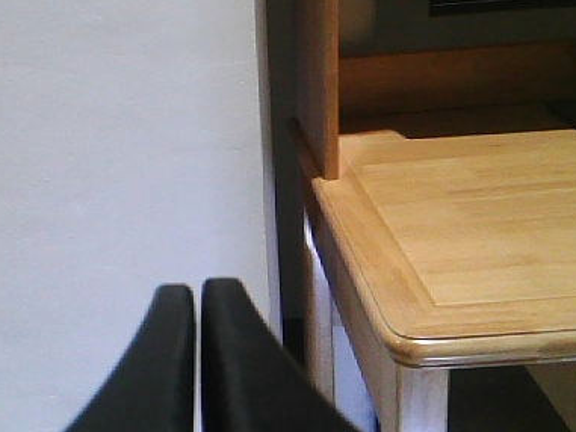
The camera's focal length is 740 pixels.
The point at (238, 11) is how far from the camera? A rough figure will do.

72 cm

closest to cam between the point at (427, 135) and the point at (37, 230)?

The point at (37, 230)

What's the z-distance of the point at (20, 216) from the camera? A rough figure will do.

79 cm

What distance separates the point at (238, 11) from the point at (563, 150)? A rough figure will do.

39 cm

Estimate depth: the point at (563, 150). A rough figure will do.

86 cm

